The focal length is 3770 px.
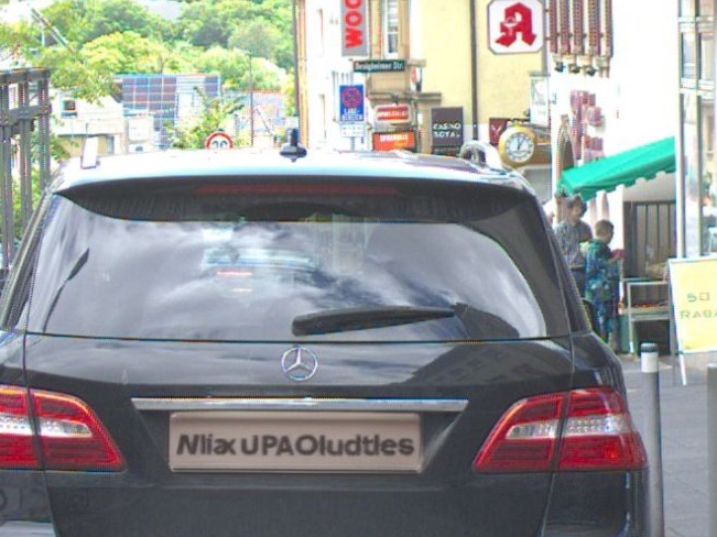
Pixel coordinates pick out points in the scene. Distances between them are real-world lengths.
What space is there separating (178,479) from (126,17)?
39582mm

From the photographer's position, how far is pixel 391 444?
9.39 m

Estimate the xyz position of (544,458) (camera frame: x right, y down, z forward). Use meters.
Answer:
(0.46, 0.47, 9.38)

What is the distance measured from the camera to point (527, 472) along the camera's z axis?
30.7ft

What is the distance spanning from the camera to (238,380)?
30.4 feet

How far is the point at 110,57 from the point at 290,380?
3703cm

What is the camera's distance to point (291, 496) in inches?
368

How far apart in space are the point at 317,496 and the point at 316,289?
0.51m

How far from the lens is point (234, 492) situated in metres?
9.30

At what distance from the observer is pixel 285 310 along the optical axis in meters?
9.36

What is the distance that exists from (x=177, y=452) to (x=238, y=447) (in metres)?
0.15

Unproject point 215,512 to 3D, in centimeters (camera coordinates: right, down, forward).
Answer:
(-35, 60, 928)

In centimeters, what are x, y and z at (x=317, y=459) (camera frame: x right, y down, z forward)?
(-10, 47, 933)

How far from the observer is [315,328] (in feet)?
30.7

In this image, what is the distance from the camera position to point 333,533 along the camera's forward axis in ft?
30.2

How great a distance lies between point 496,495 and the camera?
9.34 meters

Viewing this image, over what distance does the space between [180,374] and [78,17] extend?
39482mm
